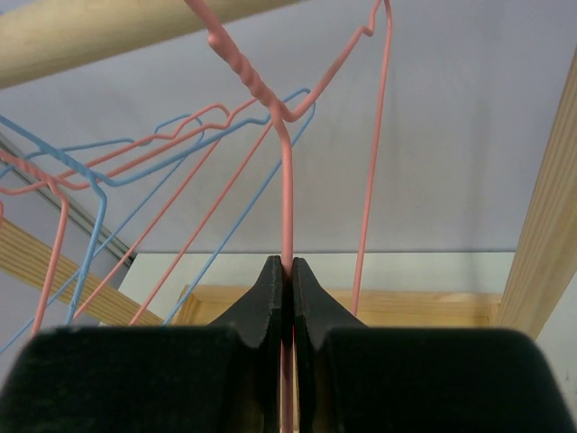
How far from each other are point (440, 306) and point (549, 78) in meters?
0.338

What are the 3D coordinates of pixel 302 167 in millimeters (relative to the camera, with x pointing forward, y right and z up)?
(555, 16, 83)

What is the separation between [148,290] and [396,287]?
0.556 metres

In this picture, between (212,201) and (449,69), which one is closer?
(449,69)

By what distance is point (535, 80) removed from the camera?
38.0 centimetres

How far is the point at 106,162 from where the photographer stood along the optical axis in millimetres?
652

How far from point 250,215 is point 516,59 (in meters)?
0.476

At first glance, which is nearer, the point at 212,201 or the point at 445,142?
the point at 445,142

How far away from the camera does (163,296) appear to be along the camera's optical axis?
790 millimetres

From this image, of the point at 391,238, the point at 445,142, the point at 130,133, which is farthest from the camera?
the point at 391,238

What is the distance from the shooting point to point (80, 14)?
0.145 meters

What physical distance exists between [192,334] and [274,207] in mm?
616

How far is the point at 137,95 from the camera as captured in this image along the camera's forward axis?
1.662 feet

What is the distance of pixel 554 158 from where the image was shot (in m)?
0.177

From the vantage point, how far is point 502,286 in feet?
1.881

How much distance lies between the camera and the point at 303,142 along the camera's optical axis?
1.691ft

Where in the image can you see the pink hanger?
(286, 162)

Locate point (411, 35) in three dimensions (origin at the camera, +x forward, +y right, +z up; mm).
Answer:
(371, 127, 196)
